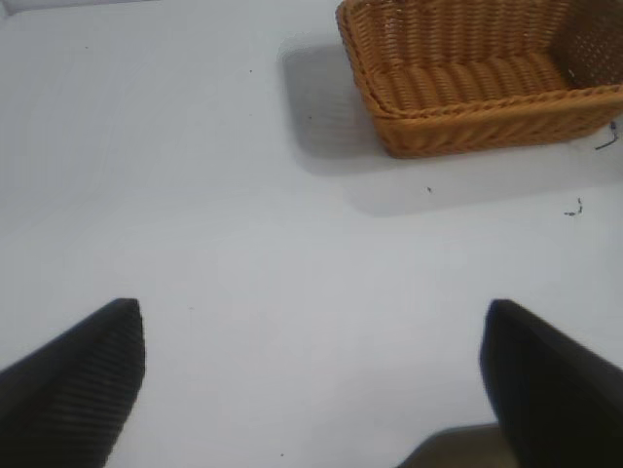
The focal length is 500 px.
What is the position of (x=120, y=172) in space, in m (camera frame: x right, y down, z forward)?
(-0.173, -0.043, 0.444)

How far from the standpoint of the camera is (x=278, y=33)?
56.1cm

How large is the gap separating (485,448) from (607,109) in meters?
0.281

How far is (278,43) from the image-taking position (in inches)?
21.67

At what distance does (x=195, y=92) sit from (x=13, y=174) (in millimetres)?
179

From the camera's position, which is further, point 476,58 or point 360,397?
point 476,58

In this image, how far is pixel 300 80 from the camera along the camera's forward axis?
515 mm

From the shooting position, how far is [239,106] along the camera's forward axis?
1.614ft

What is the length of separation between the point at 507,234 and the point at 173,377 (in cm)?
27.1

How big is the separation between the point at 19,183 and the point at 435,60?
1.334ft

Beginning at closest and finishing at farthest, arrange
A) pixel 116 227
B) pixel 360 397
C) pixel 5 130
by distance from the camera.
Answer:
pixel 360 397, pixel 116 227, pixel 5 130

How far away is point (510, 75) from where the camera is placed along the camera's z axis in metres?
0.506

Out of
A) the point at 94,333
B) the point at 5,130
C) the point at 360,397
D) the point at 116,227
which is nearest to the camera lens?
the point at 94,333

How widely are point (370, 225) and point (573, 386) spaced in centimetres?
32.0

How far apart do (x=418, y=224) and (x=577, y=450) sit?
1.066 ft

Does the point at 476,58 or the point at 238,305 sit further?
the point at 476,58

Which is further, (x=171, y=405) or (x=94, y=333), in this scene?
(x=171, y=405)

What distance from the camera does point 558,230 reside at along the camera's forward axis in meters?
0.402

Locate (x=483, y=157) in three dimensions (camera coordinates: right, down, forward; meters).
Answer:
(0.147, -0.056, 0.447)

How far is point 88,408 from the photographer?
97 mm

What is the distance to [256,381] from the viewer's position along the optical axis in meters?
0.332

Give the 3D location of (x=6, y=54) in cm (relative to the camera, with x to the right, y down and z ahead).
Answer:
(-33.3, -17.9, 54.3)

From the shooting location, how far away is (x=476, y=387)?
12.91 inches
